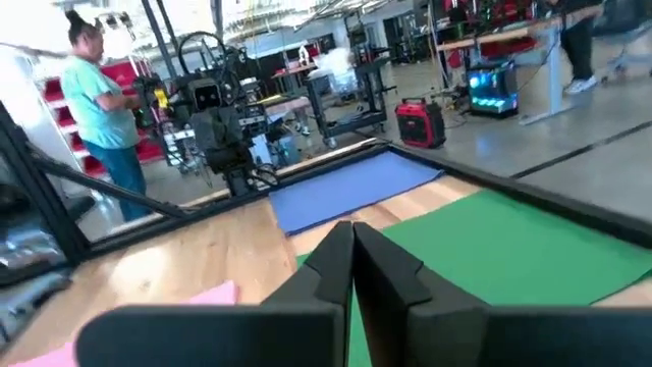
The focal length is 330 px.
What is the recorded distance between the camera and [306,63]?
4348 millimetres

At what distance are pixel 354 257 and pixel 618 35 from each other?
182.40 inches

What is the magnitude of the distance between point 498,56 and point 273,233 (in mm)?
3869

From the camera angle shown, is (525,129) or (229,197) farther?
(525,129)

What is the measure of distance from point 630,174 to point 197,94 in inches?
91.53

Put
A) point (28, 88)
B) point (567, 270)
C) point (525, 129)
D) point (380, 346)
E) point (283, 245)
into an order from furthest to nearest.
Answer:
point (28, 88) > point (525, 129) > point (283, 245) > point (567, 270) > point (380, 346)

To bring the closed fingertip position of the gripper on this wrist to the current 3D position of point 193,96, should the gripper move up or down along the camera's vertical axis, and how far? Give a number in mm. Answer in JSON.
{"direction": "up", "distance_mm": 176}

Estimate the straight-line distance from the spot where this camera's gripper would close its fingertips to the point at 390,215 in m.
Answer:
0.42

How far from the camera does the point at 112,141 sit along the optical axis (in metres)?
2.15

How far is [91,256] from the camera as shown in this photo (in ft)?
2.30

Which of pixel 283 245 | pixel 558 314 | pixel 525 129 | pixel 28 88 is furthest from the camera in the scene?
pixel 28 88

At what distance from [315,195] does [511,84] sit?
343.7 cm

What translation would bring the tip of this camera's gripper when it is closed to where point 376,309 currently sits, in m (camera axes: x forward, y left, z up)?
(-0.030, -0.001, -0.011)

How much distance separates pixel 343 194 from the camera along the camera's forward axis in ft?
2.13

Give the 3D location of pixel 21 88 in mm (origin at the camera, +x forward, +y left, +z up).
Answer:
(3634, 3353, 1053)

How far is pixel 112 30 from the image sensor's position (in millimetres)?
4046

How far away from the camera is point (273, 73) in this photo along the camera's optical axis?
4.30 m

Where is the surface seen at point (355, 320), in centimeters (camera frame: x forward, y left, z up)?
(33.3, -2.9, -13.7)

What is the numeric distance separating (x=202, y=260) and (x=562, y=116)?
3493 mm

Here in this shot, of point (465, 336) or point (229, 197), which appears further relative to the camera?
point (229, 197)

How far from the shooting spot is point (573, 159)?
2216 mm

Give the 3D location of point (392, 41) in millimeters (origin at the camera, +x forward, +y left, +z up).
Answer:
(4474, -891, 1919)

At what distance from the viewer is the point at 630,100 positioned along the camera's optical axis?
114.96 inches

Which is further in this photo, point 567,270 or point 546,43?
point 546,43

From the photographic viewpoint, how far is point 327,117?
3.83 m

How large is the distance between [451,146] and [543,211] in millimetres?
2871

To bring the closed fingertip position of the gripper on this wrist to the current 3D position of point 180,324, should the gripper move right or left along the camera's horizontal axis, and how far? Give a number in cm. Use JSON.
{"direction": "left", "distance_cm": 2.6}
